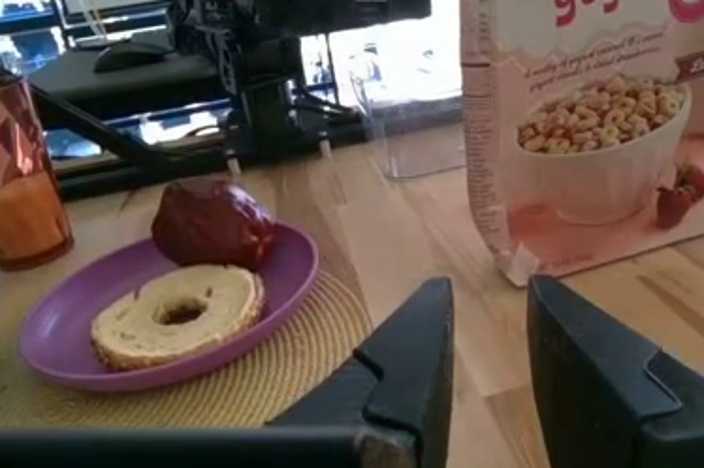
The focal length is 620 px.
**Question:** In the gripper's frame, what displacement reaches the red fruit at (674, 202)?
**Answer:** right 160 millimeters, down 99 millimeters, forward 311 millimeters

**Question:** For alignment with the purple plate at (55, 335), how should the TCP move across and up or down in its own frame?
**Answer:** left 260 millimeters, down 168 millimeters

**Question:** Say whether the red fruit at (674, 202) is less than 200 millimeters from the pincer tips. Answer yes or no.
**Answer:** no

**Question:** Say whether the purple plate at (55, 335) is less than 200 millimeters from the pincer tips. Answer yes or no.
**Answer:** no

